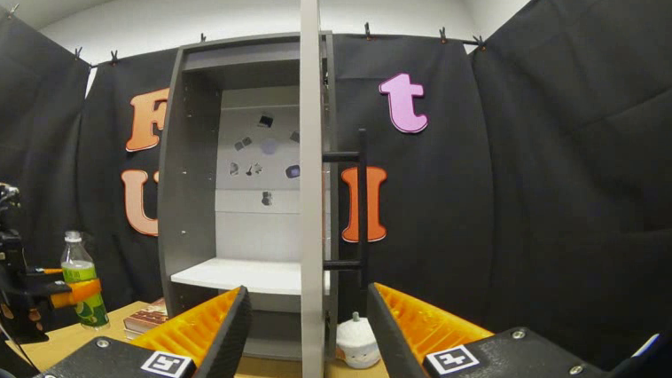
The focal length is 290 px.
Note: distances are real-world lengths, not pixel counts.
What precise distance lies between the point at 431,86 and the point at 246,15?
1316 millimetres

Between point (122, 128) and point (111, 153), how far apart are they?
13.8cm

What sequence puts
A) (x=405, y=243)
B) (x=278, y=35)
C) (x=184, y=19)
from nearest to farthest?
(x=278, y=35) < (x=405, y=243) < (x=184, y=19)

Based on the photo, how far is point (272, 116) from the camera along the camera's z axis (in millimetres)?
811

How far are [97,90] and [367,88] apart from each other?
1256mm

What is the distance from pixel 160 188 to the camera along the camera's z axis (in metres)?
0.544

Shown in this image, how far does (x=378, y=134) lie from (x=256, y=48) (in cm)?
66.6

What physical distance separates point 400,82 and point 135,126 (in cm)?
117.4

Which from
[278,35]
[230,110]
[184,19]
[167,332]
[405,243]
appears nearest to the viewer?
[167,332]

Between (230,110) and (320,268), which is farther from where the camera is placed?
(230,110)

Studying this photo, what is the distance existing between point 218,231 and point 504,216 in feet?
3.373

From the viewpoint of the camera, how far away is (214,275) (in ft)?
1.958

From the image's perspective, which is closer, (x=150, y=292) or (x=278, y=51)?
(x=278, y=51)

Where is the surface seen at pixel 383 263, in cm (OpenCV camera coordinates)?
(18.9, 33.3, 107.2)

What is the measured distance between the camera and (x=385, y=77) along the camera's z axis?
3.712 feet

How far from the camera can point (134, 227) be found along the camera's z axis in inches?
37.67

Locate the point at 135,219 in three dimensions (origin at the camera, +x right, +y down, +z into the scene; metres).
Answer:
(-0.817, 0.169, 0.960)

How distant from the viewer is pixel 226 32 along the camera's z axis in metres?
1.448

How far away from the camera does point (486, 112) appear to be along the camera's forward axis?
1104 millimetres

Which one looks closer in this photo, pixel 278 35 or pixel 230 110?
pixel 278 35

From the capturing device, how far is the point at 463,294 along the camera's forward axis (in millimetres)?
1003

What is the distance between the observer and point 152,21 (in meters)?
1.374

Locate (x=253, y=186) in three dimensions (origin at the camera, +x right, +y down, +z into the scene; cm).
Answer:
(-24.0, -0.5, 80.2)
